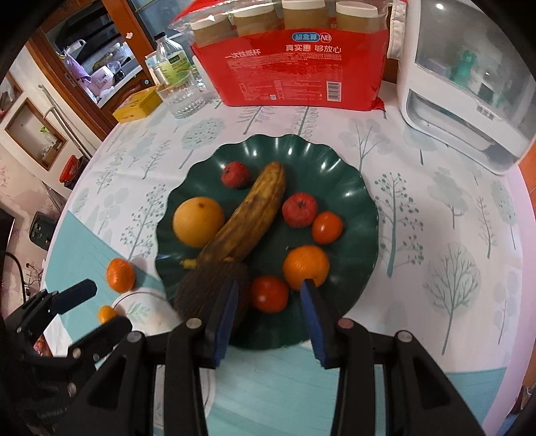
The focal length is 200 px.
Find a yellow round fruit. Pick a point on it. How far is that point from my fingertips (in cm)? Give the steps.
Where the fingertips would meet: at (270, 287), depth ≈ 12.9 cm
Yellow round fruit: at (198, 221), depth ≈ 18.7 cm
Forward = object depth - fingertip depth = 18.7 - 12.9 = 5.8 cm
Right of the fingertips ≈ -6.8 cm
Down from the fingertips ≈ -4.5 cm
Distance = √(forward² + right² + down²) = √(5.8² + (-6.8)² + (-4.5)²) = 10.0 cm
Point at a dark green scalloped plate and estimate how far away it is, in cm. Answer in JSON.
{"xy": [328, 161], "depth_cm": 21.5}
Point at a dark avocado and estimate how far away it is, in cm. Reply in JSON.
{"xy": [201, 284], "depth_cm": 14.7}
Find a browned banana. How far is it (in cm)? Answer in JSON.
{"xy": [255, 215], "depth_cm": 18.6}
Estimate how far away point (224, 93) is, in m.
0.300
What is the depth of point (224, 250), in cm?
18.0
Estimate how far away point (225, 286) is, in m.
0.111
